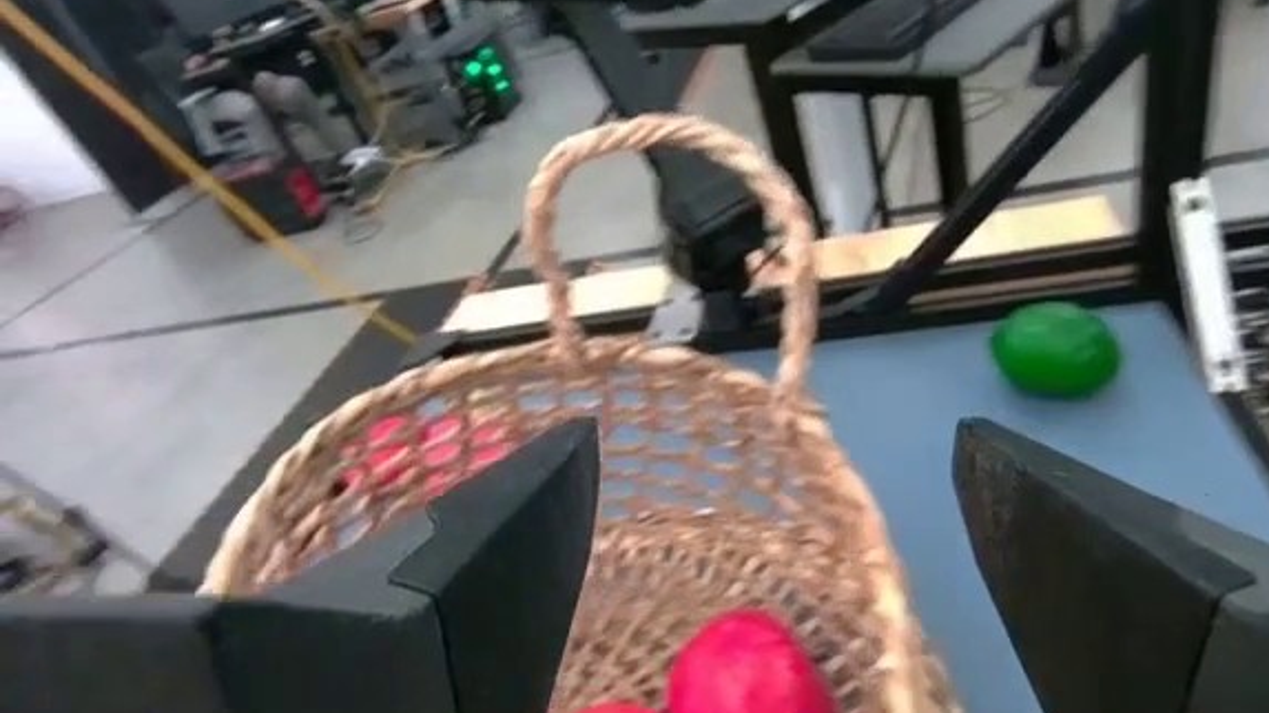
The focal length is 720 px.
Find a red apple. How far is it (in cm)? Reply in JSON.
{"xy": [745, 680], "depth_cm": 33.2}
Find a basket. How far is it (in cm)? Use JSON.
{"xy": [740, 525], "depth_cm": 43.4}
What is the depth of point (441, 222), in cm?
373.0
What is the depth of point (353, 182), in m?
4.37
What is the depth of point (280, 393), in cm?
273.2
